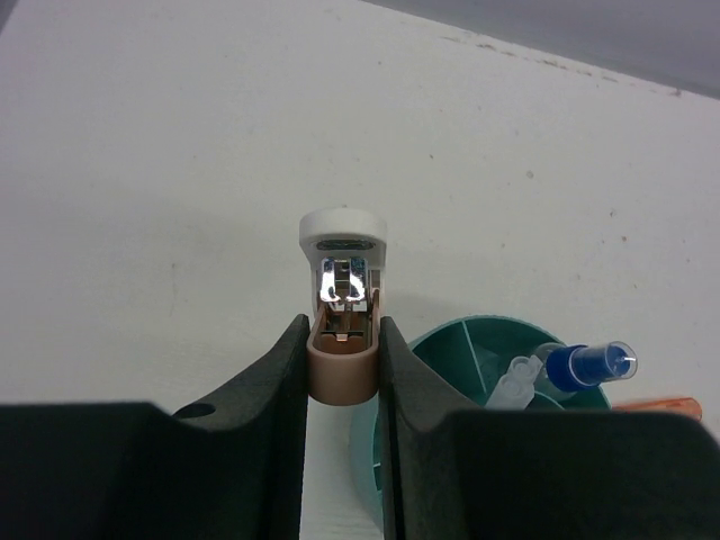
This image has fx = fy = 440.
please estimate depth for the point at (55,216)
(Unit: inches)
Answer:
12.5
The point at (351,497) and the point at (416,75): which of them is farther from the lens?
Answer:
point at (416,75)
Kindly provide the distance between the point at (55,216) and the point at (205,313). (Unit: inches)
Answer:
5.1
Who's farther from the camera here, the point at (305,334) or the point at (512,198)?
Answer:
point at (512,198)
